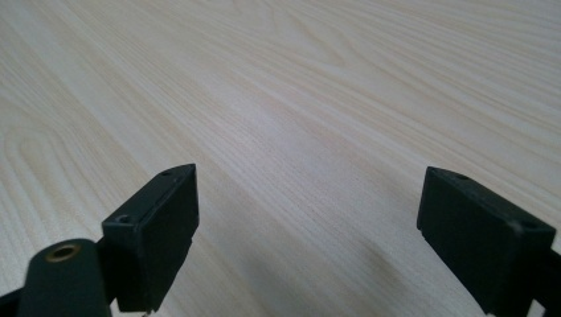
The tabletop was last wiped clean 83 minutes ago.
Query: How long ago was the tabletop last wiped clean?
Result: 83 minutes ago
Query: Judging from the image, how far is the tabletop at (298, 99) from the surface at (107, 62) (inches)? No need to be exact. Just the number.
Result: 5
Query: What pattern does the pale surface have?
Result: Wood grain
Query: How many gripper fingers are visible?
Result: Two gripper fingers are visible.
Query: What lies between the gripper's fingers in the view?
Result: Only the bare surface is seen between the fingers.
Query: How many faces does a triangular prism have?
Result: A triangular prism has five faces.
